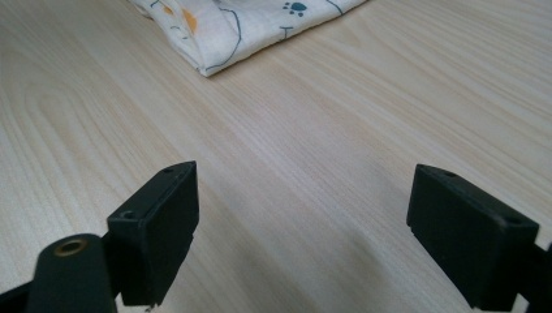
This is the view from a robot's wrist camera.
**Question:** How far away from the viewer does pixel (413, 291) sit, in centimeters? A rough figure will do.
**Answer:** Around 11 centimeters.

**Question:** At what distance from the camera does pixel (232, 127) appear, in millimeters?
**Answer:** That's 149 millimeters.

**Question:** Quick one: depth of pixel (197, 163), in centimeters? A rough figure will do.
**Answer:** Roughly 14 centimeters.

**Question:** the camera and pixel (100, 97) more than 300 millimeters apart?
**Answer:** nope

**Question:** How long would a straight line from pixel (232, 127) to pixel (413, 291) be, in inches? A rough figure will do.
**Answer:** Close to 4 inches.

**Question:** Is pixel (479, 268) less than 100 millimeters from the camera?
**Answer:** yep

